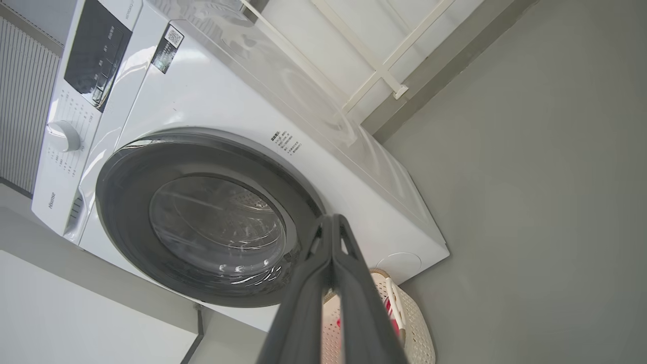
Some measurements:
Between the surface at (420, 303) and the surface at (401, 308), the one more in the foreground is the surface at (401, 308).
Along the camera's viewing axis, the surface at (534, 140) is 61.1 cm out.
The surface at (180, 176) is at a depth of 46.3 cm.
